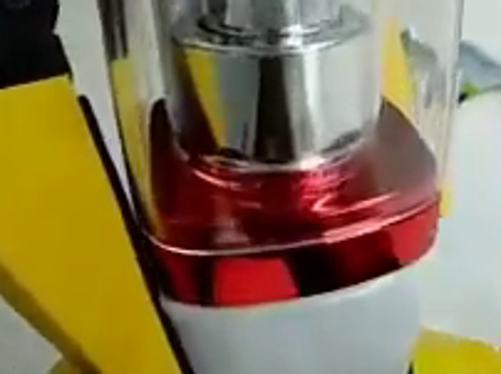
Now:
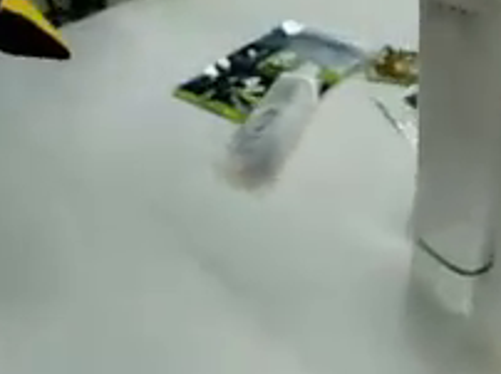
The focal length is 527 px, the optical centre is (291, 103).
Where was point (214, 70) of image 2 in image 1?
hidden
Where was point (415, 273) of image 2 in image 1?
out of view
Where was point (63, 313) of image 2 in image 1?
hidden
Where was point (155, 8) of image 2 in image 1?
out of view
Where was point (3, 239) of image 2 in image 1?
hidden
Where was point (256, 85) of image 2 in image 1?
hidden
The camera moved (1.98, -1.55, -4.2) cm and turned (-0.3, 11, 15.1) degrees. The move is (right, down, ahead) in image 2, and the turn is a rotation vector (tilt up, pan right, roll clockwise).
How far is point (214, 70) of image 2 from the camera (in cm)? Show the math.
Same point in image 1: hidden, so can't triangulate
Depth ~ 47.1 cm
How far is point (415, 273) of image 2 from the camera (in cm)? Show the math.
Same point in image 1: out of view, so can't triangulate
Depth ~ 25.0 cm
